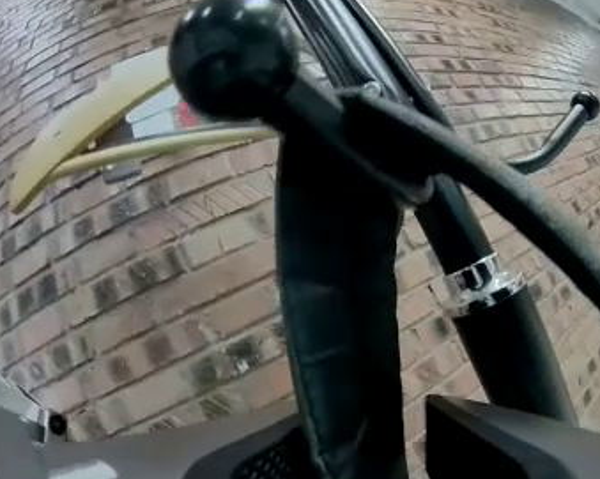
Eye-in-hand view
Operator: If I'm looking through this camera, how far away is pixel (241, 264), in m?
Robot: 0.441
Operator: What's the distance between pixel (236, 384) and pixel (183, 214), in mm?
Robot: 283
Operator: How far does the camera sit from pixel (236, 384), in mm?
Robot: 387
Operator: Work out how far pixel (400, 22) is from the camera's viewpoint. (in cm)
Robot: 66.9
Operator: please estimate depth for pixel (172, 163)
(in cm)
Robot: 48.8
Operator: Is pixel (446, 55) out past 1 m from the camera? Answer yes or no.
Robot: no
